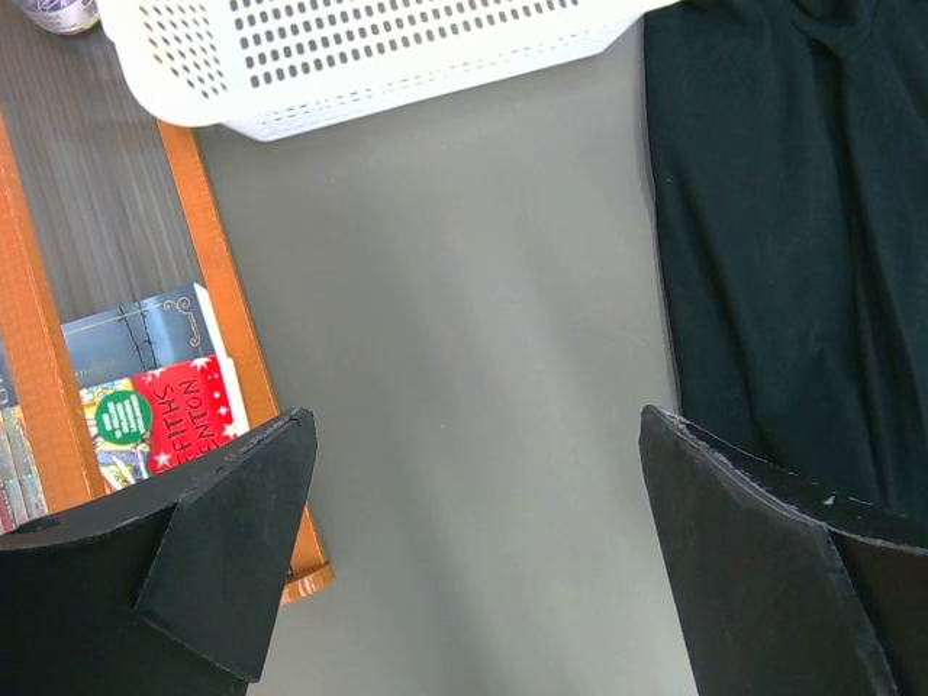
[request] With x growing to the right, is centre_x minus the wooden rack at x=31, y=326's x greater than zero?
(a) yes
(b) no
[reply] a
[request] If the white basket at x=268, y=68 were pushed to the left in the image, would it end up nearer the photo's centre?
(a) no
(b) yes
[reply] a
